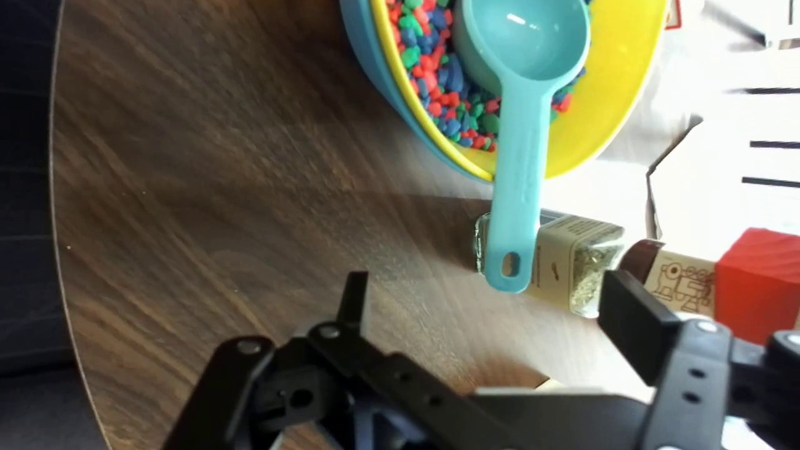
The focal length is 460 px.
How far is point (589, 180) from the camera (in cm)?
36.3
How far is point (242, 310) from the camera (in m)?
0.21
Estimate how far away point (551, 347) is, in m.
0.39
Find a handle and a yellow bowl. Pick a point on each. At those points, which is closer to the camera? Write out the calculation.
Handle: pixel (526, 100), depth ≈ 18.5 cm
Yellow bowl: pixel (626, 19), depth ≈ 24.3 cm
Depths: 18.5 < 24.3
Closer to the camera: handle
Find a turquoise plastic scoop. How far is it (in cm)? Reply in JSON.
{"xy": [520, 38], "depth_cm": 20.3}
